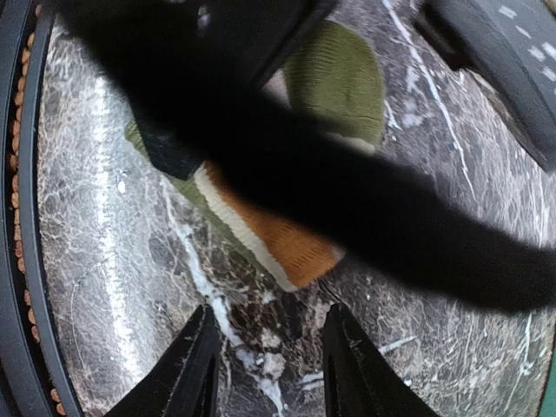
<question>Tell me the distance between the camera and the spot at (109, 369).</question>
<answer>10.7 centimetres.</answer>
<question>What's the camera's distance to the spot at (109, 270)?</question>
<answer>Roughly 11.1 centimetres.</answer>
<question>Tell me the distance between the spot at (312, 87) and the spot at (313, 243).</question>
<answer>Roughly 6.3 centimetres.</answer>
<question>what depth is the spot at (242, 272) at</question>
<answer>About 12.5 centimetres.</answer>
